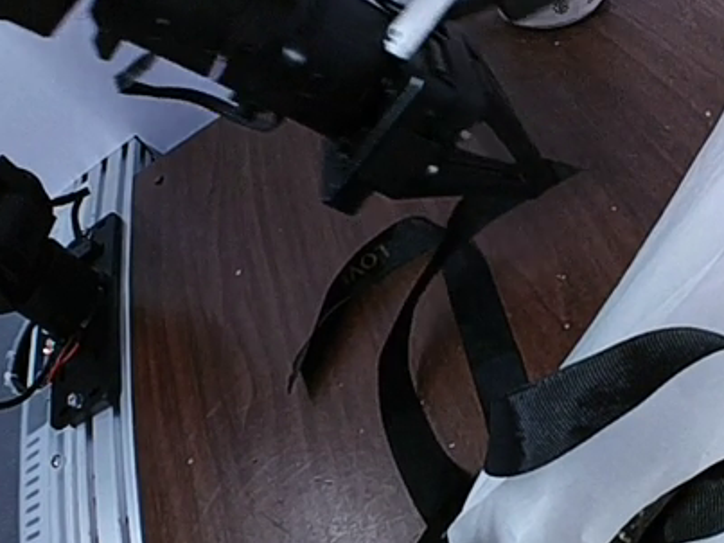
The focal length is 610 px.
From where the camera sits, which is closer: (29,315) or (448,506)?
(448,506)

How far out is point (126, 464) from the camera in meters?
0.363

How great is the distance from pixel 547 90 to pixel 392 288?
169mm

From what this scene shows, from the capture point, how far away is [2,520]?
391 millimetres

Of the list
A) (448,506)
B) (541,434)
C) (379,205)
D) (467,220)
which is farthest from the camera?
(379,205)

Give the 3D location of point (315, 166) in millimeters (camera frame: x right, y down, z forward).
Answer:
(-34, -76, 437)

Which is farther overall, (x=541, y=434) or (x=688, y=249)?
(x=688, y=249)

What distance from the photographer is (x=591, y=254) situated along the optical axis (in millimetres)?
297

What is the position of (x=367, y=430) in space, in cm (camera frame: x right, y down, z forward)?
(0.2, 8.0, 30.0)

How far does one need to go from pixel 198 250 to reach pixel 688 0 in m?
0.407

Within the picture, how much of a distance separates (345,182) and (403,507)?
0.152 metres

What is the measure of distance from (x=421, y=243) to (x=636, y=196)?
4.88 inches

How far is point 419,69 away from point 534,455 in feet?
0.431

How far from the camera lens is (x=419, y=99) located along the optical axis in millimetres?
197

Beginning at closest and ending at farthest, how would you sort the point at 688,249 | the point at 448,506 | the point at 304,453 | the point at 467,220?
the point at 688,249
the point at 448,506
the point at 304,453
the point at 467,220

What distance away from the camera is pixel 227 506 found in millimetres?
313

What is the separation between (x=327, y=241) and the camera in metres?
0.388

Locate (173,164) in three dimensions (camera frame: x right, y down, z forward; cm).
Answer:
(-17.4, -9.9, 54.0)

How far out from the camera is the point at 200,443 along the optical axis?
0.345m

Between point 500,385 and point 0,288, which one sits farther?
point 0,288

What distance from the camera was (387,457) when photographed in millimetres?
287

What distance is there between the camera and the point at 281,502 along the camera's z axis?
0.299 metres

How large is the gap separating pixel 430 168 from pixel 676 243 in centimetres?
10.2
